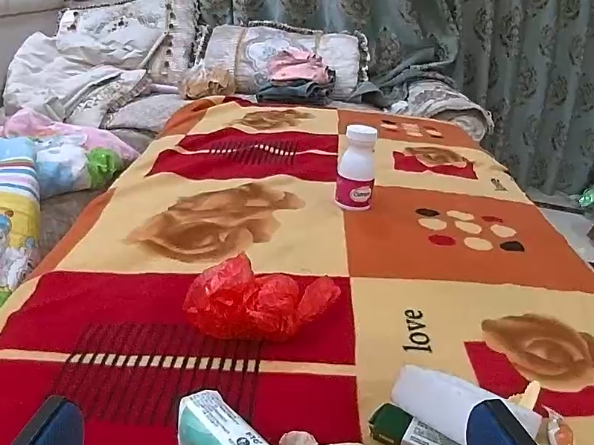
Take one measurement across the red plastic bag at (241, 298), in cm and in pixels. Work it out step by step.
True size ≈ 10.6 cm
Opposite edges: (189, 285), (316, 319)
Size in the image = √((316 − 189)² + (319 − 285)²) = 131 px
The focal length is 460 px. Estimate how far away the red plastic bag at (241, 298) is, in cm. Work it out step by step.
Depth = focal length × true size / size in the image = 460 × 10.6 / 131 = 37.2 cm
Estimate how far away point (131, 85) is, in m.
1.521
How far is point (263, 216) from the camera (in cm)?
54.7
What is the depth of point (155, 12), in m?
1.678
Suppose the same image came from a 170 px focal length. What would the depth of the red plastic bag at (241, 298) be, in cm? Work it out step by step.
Depth = focal length × true size / size in the image = 170 × 10.6 / 131 = 13.8 cm
